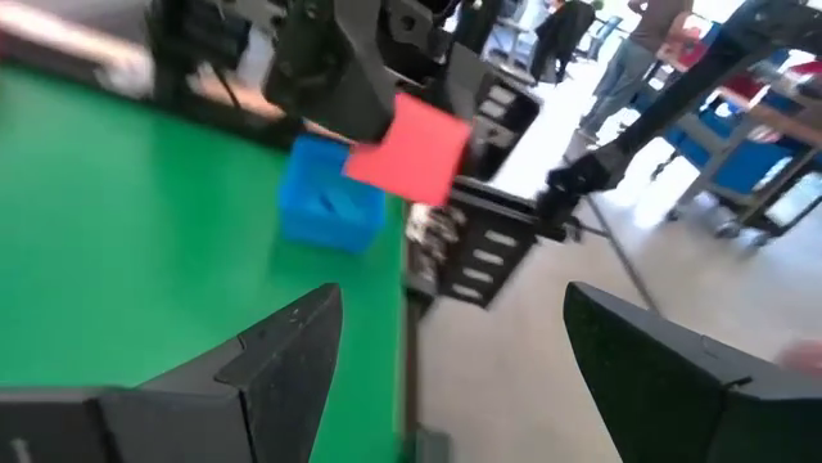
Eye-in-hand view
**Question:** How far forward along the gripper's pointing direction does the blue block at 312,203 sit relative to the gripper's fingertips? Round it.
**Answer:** About 34 cm.

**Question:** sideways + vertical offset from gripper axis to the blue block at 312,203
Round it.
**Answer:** Left: 12 cm, then down: 7 cm.

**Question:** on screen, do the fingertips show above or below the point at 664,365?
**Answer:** Above.

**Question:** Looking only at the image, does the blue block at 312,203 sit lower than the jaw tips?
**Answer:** No.

